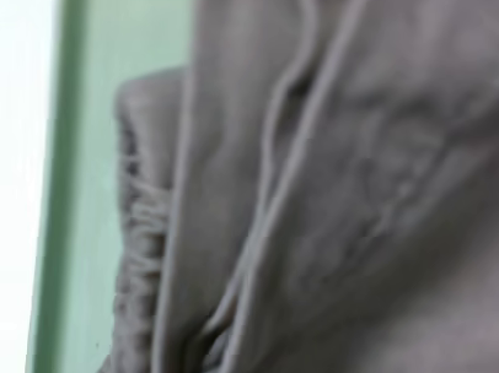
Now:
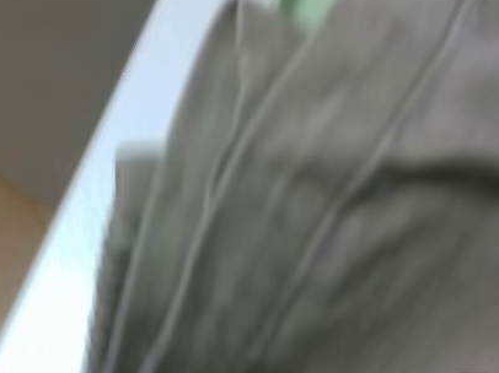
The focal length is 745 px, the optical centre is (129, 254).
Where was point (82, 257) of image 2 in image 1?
out of view
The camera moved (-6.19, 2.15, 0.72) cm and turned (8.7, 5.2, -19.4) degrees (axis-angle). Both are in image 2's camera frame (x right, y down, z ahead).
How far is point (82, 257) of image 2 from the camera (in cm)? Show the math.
Same point in image 1: out of view, so can't triangulate
Depth ≈ 21.7 cm
